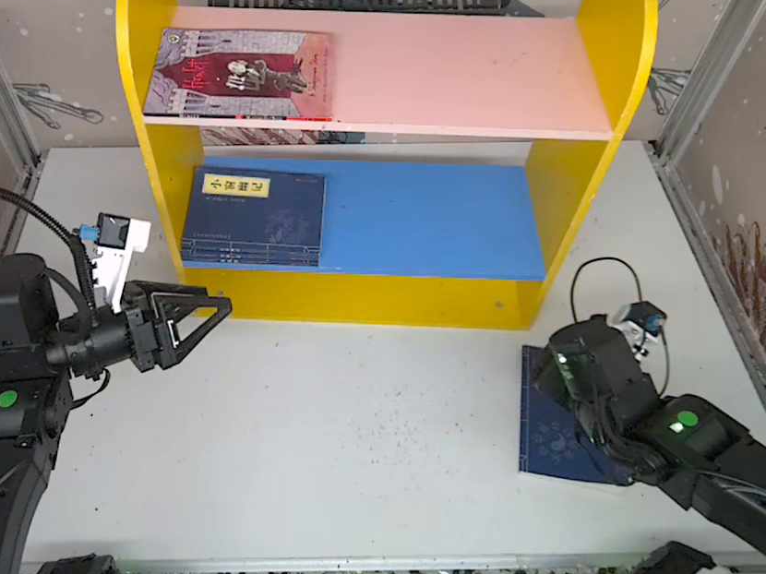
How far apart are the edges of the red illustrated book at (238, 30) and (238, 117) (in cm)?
12.1
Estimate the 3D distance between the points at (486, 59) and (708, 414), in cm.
41.8
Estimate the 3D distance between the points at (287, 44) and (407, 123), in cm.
16.9
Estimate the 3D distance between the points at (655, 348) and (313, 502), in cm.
44.9
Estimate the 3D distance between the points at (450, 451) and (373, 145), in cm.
57.8
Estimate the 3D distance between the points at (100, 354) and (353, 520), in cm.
42.4
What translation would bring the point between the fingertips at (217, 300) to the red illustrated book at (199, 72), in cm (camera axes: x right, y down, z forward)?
-2.5, -24.4, 3.7
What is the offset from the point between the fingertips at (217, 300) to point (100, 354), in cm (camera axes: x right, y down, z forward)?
-9.8, 4.0, -7.5
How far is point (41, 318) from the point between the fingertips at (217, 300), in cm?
17.8
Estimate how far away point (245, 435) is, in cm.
89.4
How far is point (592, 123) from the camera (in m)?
0.698
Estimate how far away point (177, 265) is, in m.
0.906
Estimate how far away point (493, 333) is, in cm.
98.2
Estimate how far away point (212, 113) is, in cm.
69.6
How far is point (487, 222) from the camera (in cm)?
93.7
